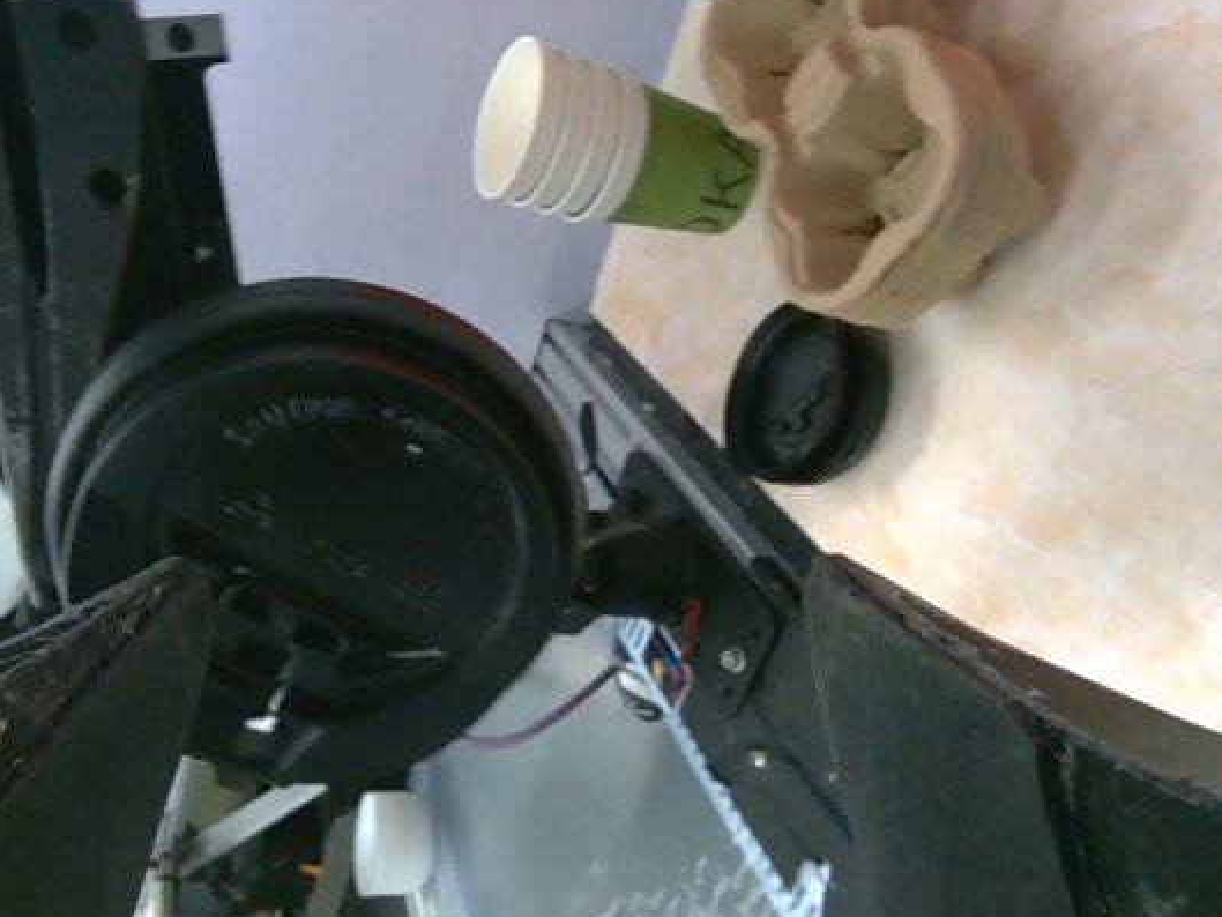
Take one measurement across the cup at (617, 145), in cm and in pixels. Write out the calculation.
Real size ~ 7.8 cm
Edge pixels: (593, 220), (639, 82)
Size in the image = sqrt((639 - 593)**2 + (220 - 82)**2) = 145 px
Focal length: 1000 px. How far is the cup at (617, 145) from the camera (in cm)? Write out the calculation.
Depth = focal length * real size / size in the image = 1000 * 7.8 / 145 = 53.8 cm
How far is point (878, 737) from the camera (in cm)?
12.0
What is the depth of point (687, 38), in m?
0.71
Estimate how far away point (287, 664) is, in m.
0.18
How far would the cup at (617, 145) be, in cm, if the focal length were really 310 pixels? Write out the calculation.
Depth = focal length * real size / size in the image = 310 * 7.8 / 145 = 16.7 cm
